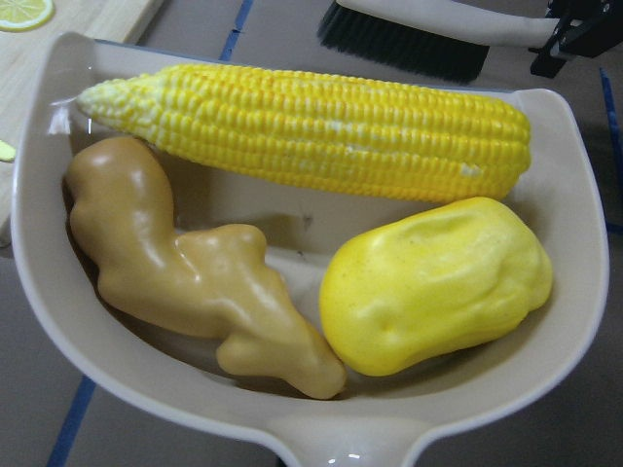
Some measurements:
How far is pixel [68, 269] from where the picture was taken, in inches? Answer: 6.2 inches
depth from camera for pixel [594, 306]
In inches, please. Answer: 6.4 inches
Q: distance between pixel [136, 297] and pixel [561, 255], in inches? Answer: 6.7 inches
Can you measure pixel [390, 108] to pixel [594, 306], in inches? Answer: 4.1 inches
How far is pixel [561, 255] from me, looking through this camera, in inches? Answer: 7.5 inches
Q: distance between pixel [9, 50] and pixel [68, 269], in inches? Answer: 12.8 inches
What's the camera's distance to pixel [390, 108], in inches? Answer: 6.9 inches
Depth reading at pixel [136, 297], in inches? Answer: 6.3 inches
